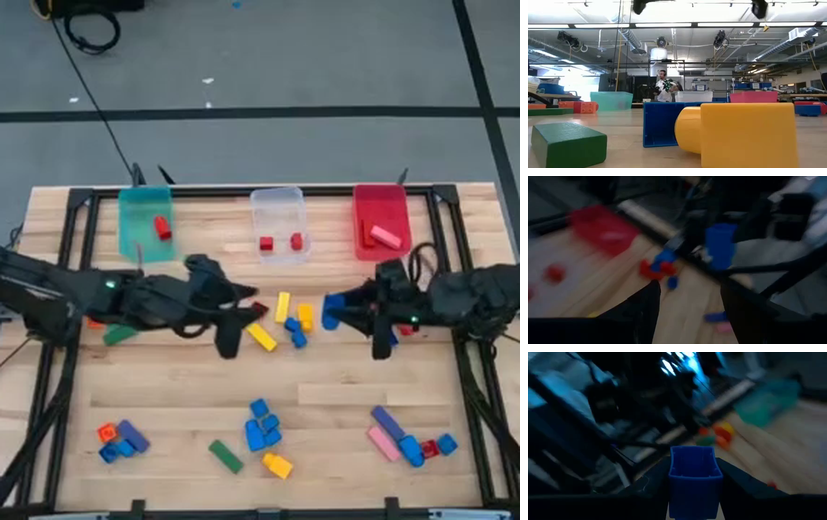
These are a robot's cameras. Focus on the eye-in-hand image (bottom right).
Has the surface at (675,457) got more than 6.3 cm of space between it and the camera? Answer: yep
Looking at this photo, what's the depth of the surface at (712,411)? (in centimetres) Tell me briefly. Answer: Close to 75.3 cm.
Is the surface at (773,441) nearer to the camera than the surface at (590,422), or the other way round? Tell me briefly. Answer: The nearer one is the surface at (773,441).
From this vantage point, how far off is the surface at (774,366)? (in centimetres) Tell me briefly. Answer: About 257.8 cm from the camera.
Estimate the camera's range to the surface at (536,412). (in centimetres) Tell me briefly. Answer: The depth is 249.3 cm.
